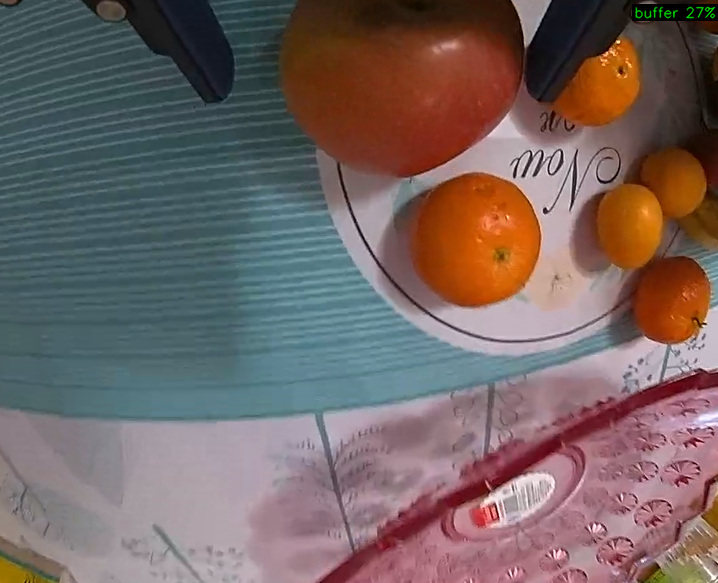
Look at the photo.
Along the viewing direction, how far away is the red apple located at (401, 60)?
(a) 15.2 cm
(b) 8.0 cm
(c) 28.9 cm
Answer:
(b) 8.0 cm
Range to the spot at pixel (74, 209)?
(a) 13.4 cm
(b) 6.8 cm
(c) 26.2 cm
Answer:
(a) 13.4 cm
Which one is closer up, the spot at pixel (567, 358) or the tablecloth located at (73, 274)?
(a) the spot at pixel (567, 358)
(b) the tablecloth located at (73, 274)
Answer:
(b) the tablecloth located at (73, 274)
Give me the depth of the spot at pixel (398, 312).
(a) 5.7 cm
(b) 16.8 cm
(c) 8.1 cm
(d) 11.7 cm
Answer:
(b) 16.8 cm
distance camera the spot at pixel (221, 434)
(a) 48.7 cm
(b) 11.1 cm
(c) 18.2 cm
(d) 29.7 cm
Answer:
(c) 18.2 cm
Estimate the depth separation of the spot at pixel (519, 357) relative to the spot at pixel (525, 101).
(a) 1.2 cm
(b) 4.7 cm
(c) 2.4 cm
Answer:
(b) 4.7 cm
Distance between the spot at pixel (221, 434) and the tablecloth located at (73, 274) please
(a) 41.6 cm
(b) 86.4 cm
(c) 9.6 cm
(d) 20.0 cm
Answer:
(c) 9.6 cm
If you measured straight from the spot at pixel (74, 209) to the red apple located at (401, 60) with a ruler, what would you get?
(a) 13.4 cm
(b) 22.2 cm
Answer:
(a) 13.4 cm
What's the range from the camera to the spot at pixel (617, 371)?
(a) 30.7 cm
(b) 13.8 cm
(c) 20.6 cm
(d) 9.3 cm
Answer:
(c) 20.6 cm
